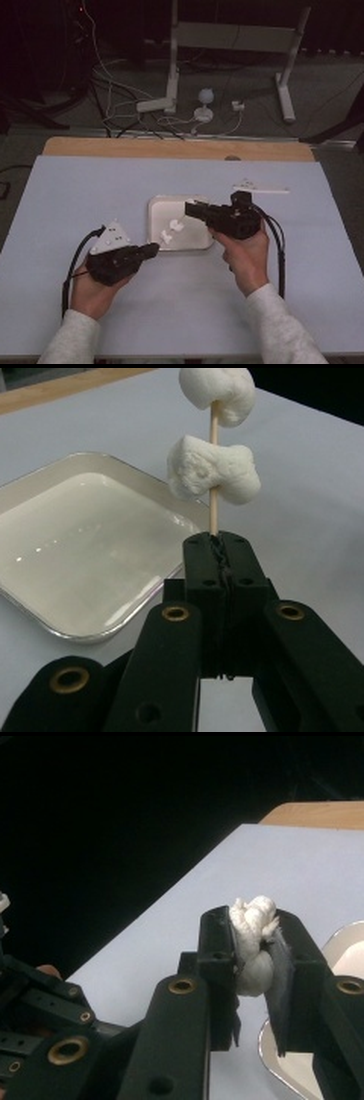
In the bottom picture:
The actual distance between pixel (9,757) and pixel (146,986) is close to 780 millimeters.
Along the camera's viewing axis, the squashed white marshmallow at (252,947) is 93 millimeters out.
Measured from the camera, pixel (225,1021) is 81 millimeters away.
